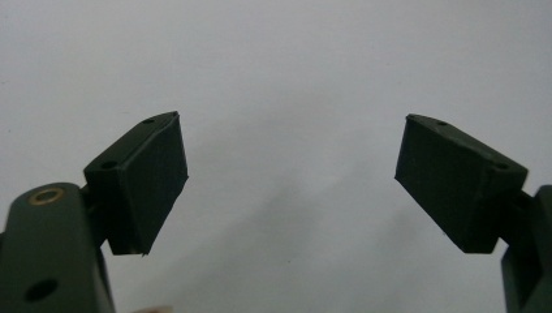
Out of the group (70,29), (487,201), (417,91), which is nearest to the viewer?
(487,201)

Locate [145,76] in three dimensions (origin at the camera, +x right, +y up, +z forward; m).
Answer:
(-0.089, 0.055, 0.191)

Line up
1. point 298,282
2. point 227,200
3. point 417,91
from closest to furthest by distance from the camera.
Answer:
point 298,282
point 227,200
point 417,91

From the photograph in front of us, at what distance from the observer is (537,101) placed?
15.7 cm

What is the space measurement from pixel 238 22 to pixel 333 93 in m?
0.10

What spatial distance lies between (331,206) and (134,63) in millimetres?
168

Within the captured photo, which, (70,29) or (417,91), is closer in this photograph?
(417,91)

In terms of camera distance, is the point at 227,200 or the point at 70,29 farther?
the point at 70,29

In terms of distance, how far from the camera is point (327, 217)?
0.13 m

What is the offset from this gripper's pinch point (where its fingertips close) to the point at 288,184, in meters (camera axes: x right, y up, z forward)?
(0.001, -0.019, 0.036)

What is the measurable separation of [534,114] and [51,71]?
0.31m

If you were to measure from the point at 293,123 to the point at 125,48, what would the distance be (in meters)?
0.14

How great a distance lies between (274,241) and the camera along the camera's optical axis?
0.13 meters

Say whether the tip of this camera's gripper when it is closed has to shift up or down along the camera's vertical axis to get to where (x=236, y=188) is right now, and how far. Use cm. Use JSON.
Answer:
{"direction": "down", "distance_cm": 2.1}

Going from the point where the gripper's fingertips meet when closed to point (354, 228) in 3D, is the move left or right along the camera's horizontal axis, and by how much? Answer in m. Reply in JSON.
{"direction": "right", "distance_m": 0.031}

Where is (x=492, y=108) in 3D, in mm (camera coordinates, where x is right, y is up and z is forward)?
(121, 27, 156)

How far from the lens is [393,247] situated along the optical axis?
0.12 m

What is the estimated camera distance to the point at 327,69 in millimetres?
181

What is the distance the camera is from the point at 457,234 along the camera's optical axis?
7.9 cm

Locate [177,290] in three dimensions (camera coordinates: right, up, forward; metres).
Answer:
(-0.043, -0.058, 0.122)

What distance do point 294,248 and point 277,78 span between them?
0.10 m

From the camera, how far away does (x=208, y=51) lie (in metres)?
0.20

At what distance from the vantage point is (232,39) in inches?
7.99

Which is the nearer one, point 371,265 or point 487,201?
point 487,201

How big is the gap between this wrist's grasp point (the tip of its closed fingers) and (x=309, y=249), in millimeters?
51

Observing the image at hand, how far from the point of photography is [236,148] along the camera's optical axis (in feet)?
0.51

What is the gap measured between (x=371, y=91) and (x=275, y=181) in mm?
81
